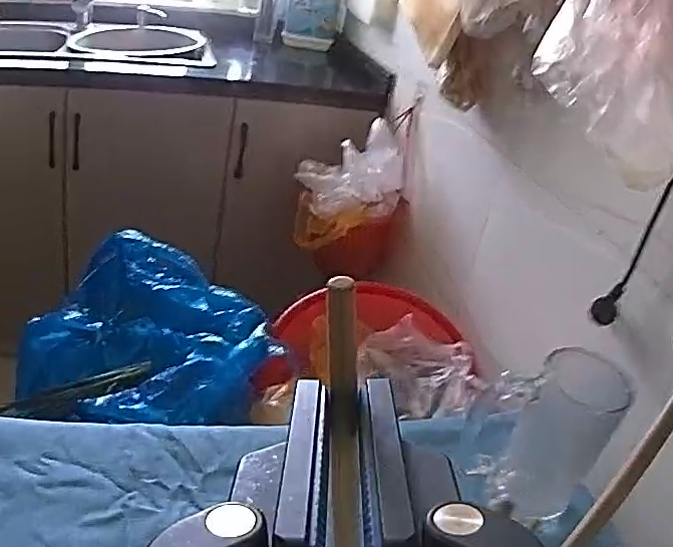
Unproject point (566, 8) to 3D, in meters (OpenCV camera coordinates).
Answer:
(0.237, -0.271, 0.564)

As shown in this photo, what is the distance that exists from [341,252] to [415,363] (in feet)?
1.285

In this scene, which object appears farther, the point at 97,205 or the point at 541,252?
the point at 97,205

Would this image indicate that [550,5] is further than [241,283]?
No

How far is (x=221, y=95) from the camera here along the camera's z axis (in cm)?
126.6

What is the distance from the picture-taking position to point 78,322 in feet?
2.585

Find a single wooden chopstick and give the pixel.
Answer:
[340, 333]

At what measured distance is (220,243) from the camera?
1452 mm

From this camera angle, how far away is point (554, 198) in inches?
32.18

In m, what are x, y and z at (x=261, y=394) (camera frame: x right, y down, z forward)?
(-0.100, 0.162, 0.809)

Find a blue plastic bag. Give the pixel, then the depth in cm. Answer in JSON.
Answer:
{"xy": [139, 333], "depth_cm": 80.9}

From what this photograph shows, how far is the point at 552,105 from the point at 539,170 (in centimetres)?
9.5

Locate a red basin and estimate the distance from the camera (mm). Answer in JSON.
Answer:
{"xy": [390, 313], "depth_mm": 978}

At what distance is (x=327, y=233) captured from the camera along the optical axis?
3.987ft

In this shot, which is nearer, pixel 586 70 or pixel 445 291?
pixel 586 70

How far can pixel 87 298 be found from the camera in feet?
2.789

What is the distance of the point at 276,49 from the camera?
1.577m

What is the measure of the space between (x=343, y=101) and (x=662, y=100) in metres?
0.869

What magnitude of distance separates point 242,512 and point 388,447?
0.030 meters

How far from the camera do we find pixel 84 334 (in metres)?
0.776
